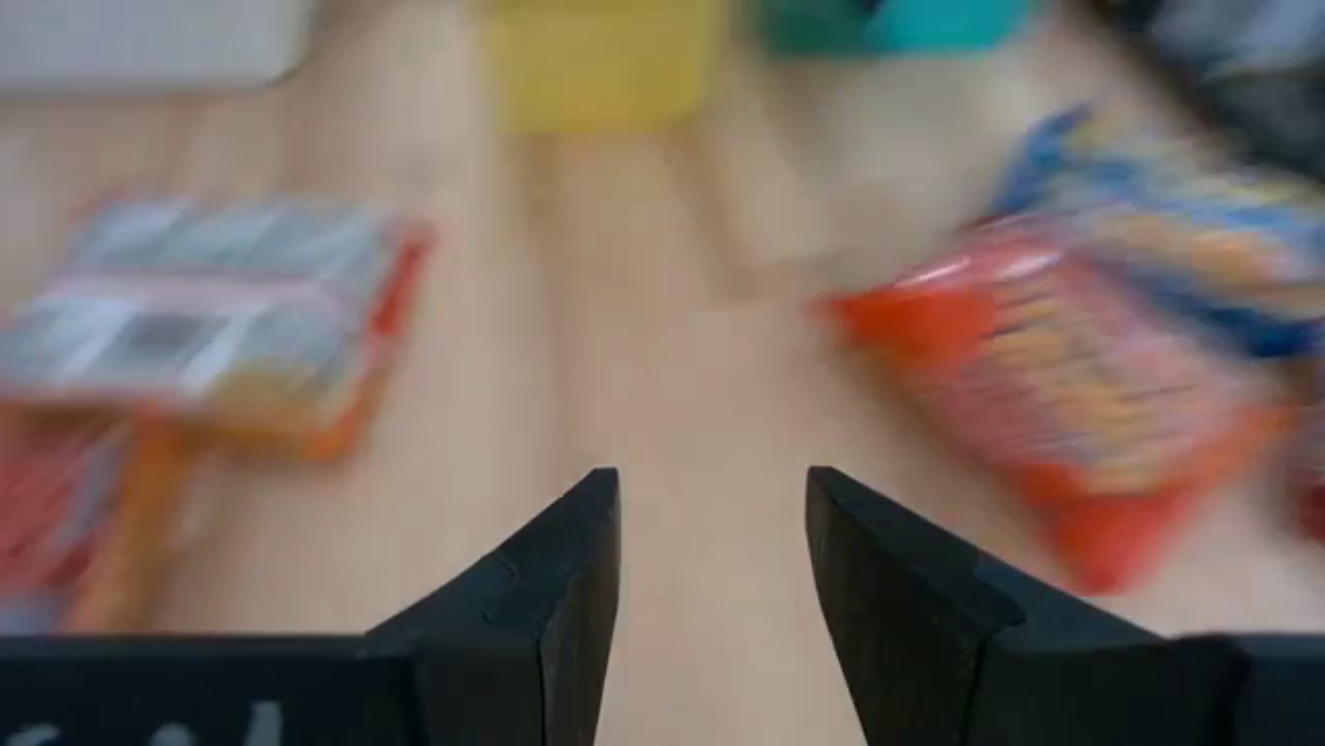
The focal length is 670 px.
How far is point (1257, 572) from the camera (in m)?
0.243
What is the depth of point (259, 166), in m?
0.341
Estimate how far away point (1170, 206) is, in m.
0.314
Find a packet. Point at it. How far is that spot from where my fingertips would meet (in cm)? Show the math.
Where the fingertips would meet: pixel (723, 491), depth ≈ 10.9 cm
Packet: pixel (1087, 396), depth ≈ 23.7 cm
Ahead = object depth - fingertip depth = 23.7 - 10.9 = 12.8 cm
Right of the fingertips ≈ 14.2 cm
Down from the fingertips ≈ -1.1 cm
Straight-line distance = sqrt(ahead^2 + right^2 + down^2) = sqrt(12.8^2 + 14.2^2 + (-1.1)^2) = 19.1 cm
